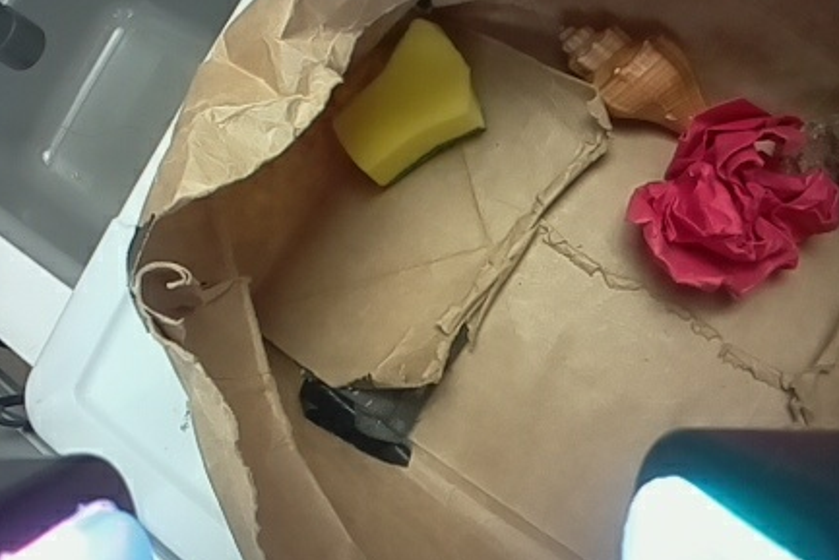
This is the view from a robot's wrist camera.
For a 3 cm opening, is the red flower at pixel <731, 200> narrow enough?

No

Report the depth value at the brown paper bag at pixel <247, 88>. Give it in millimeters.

173 mm or so.

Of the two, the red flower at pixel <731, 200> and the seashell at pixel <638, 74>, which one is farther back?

The seashell, it's more distant.

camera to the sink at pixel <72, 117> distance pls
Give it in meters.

Around 0.426 m.

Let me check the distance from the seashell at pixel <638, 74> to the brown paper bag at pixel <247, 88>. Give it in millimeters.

They're about 135 mm apart.

